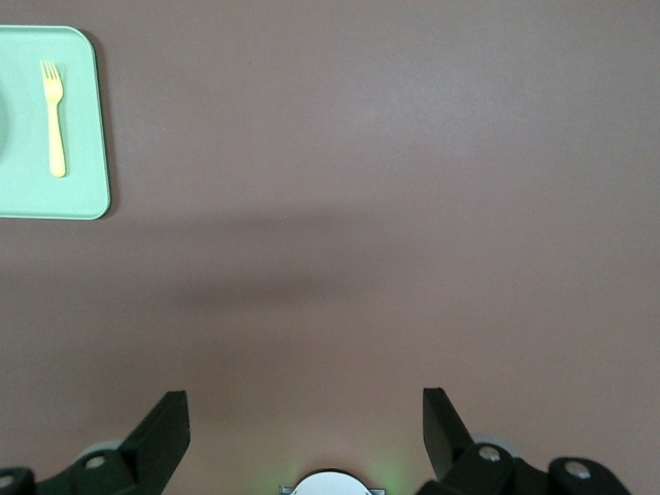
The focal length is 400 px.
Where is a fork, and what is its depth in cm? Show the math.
Pixel: (53, 117)
Endpoints: (51, 62), (60, 177)
Size in the image = √((60 - 51)² + (177 - 62)²) = 115 px
Actual size ≈ 15.9 cm
Distance from the camera = focal length × actual size / size in the image = 400 × 15.9 / 115 = 55.3 cm
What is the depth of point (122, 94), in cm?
56.2
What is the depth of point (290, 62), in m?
0.538
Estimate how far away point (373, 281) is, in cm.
60.1
